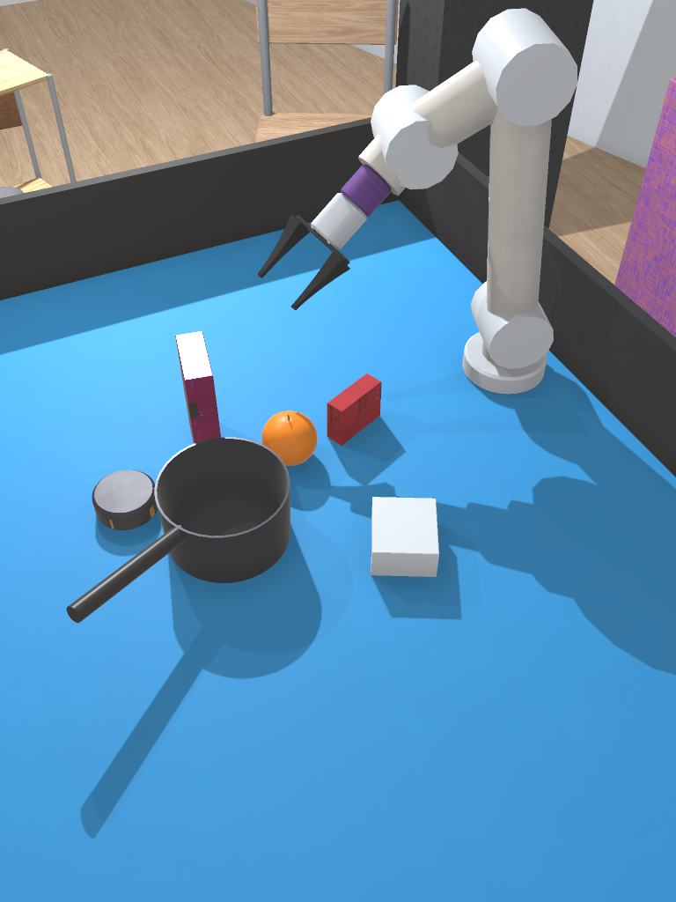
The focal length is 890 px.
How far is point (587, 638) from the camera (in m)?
1.080
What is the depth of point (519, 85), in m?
1.037
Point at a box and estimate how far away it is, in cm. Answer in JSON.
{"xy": [404, 536], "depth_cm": 112.7}
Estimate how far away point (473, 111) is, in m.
1.108
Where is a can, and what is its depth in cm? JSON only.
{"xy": [125, 499], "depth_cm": 118.6}
